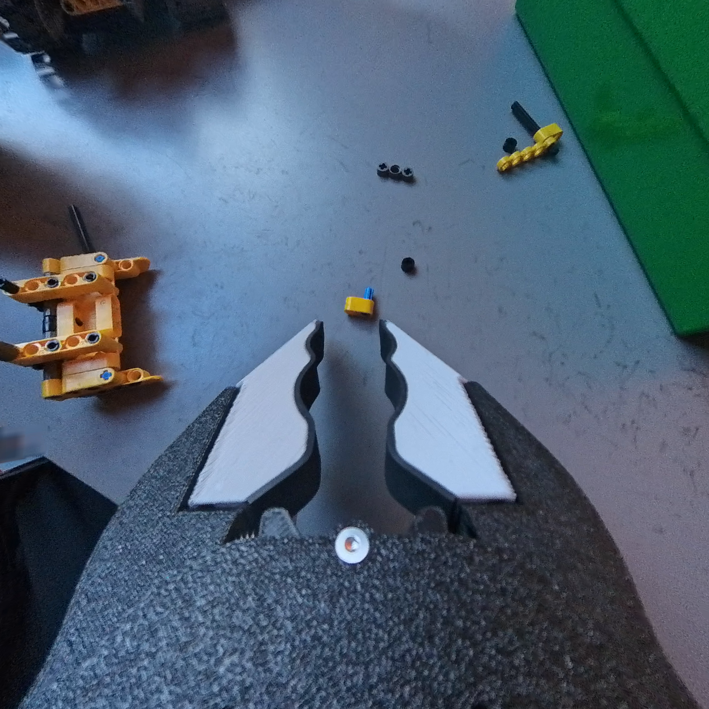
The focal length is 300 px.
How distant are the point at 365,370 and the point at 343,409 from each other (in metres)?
0.024

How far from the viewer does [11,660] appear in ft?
0.639

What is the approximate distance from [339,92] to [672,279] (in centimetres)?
23.3

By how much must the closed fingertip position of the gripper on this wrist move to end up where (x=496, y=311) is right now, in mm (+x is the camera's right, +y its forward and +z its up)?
(79, 12, 10)

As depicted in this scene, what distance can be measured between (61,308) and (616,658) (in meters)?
0.217

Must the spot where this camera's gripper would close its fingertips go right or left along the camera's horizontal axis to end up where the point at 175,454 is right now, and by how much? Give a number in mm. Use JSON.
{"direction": "left", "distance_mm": 43}

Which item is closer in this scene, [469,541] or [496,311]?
[469,541]

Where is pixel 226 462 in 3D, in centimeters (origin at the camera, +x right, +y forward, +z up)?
(-3.0, 7.0, -2.5)

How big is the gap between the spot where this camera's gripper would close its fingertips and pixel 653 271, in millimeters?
165

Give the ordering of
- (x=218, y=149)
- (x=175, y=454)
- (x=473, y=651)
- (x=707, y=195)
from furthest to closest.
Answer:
(x=218, y=149) > (x=707, y=195) > (x=175, y=454) > (x=473, y=651)

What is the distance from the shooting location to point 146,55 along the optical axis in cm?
22.1

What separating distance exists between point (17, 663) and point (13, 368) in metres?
0.201

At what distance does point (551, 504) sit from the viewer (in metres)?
0.062

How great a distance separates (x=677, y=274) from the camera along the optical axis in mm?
149

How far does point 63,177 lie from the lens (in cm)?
19.5

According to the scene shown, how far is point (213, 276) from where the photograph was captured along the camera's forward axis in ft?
0.573

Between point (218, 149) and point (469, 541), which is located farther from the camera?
point (218, 149)

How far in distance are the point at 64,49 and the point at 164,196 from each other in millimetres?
158

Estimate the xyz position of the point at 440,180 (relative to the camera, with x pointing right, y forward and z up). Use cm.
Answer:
(5.4, 18.8, 11.0)

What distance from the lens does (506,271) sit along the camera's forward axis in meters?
0.170

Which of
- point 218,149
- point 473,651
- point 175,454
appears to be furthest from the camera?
point 218,149

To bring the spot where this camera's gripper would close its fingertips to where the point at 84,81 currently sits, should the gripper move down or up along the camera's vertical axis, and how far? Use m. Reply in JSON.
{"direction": "up", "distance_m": 0.185}

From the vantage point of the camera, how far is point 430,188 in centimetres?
18.6

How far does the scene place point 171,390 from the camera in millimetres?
158

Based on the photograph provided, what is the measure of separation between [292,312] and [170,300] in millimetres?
71

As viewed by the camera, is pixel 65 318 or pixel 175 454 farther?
pixel 65 318

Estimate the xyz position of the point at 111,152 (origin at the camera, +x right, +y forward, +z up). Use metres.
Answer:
(-0.163, 0.199, 0.135)
